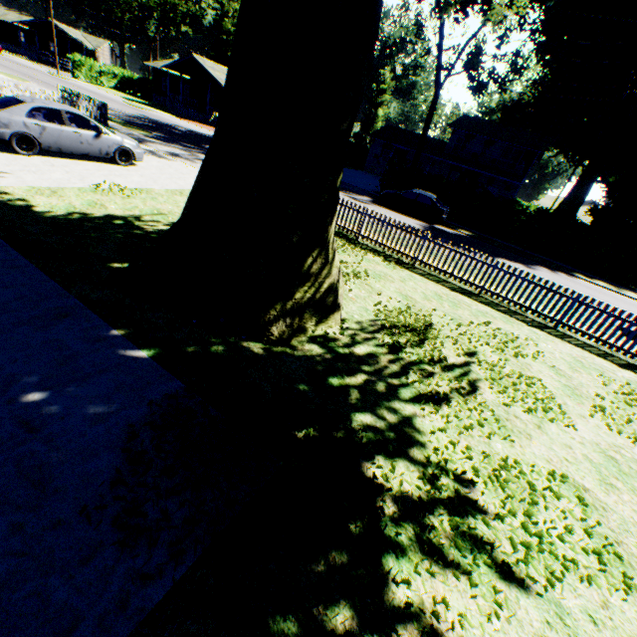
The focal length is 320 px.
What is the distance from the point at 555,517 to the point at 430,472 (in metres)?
1.69

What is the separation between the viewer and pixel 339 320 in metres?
6.75

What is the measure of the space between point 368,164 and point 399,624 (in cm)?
5099

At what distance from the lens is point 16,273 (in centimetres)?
529

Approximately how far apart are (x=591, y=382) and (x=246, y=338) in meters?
8.28

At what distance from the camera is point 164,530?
9.30ft

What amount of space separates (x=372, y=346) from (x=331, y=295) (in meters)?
1.32

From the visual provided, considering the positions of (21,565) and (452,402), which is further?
(452,402)

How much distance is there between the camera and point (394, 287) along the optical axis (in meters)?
9.59

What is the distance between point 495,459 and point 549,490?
74 cm

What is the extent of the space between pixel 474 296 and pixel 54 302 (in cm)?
1123

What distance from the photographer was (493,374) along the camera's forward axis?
6.76 meters

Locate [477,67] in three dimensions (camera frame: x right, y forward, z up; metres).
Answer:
(12.16, 24.41, 19.26)

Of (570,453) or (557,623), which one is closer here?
(557,623)

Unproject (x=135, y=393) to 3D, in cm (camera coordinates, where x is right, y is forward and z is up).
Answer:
(-227, 395, -93)

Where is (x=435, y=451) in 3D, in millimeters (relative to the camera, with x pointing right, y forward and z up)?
(1627, 4430, -1848)

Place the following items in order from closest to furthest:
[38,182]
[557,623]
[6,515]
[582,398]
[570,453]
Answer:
[6,515], [557,623], [570,453], [582,398], [38,182]

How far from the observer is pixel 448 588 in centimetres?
306

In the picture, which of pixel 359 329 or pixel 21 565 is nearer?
pixel 21 565

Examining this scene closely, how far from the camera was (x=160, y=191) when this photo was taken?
11297 millimetres

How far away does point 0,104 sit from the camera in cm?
997

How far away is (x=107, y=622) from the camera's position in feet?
7.47

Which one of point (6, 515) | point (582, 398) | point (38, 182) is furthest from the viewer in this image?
point (38, 182)
